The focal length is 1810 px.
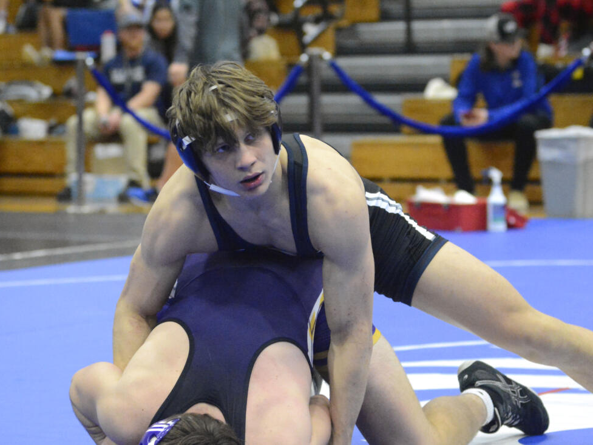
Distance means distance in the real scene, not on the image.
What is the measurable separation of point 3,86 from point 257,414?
55.1 feet

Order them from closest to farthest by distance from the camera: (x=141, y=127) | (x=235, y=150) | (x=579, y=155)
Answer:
(x=235, y=150)
(x=579, y=155)
(x=141, y=127)

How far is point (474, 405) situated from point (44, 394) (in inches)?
62.4

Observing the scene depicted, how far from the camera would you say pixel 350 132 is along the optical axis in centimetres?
1954

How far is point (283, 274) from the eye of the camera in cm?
486

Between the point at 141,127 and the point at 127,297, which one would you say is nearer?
the point at 127,297

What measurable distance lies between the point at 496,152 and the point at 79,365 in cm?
919

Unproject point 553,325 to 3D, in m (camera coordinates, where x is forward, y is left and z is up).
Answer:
(5.06, -0.72, -0.29)

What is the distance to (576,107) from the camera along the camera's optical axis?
615 inches

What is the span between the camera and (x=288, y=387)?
4.25 meters

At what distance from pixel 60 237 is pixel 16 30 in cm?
984

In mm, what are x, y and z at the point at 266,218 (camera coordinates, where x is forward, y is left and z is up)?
(4601, 76, 9)

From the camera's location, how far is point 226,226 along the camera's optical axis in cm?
467

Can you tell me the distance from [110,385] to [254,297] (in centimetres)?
55

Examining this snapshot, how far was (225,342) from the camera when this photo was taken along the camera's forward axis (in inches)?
172

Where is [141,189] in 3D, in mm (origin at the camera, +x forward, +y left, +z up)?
(16997, 1452, 307)

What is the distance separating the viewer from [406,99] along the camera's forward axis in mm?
17041

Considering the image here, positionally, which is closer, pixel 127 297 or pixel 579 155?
pixel 127 297

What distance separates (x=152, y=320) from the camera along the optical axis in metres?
4.90

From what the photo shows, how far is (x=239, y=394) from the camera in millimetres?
4186

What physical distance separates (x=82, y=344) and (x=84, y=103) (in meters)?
10.3

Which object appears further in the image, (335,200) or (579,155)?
(579,155)

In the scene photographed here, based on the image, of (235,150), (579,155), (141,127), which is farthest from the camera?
(141,127)
